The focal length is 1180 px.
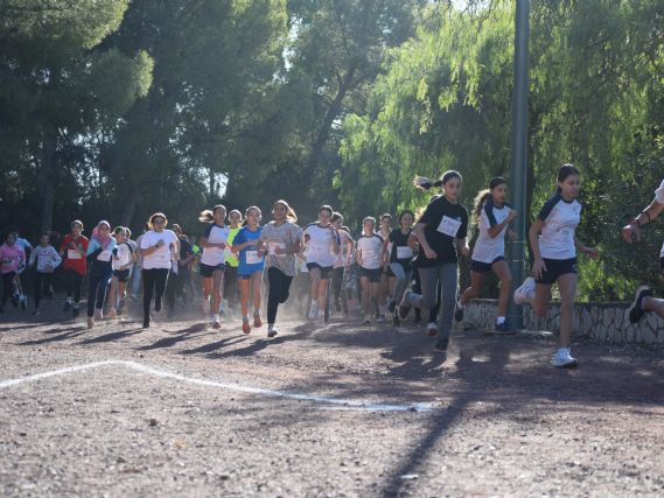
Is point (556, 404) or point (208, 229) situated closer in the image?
point (556, 404)

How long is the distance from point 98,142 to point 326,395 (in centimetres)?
3028

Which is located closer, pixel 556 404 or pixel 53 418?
pixel 53 418

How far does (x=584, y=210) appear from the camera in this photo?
2142 cm

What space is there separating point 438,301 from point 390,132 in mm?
12877

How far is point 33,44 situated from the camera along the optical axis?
27213 millimetres

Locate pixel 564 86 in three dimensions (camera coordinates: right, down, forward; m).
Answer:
(3.44, -2.41, 17.53)

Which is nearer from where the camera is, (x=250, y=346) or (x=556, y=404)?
(x=556, y=404)

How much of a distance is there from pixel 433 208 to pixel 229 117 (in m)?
32.1

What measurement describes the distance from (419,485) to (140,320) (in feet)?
50.3

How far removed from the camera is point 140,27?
3858 centimetres

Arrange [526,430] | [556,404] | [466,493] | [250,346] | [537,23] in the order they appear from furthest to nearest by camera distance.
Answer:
[537,23] → [250,346] → [556,404] → [526,430] → [466,493]

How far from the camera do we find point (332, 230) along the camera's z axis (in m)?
18.6

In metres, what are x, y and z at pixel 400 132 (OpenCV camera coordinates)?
(1.43, -2.42, 24.44)

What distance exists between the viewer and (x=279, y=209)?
15477mm

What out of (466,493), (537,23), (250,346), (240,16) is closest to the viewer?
(466,493)

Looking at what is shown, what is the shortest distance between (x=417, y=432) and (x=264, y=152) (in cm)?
3840

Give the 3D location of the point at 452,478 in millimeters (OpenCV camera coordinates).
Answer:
(527, 1009, 5179)

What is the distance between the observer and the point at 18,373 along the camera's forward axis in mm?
9399

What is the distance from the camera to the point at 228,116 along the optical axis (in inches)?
1706

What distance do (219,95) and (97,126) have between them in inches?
375

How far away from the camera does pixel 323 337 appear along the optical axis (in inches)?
615

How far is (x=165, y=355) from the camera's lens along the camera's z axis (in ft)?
39.9
